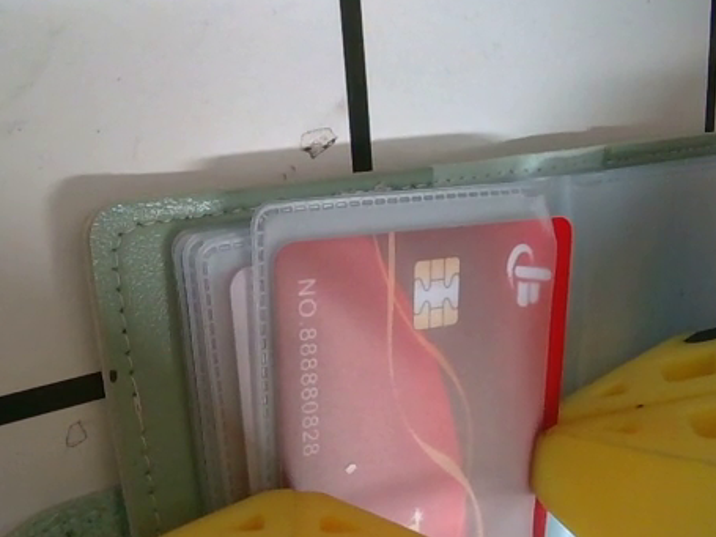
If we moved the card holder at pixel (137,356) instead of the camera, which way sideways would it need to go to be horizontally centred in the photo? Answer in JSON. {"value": "right"}
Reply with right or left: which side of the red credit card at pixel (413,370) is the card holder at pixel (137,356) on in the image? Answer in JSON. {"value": "left"}
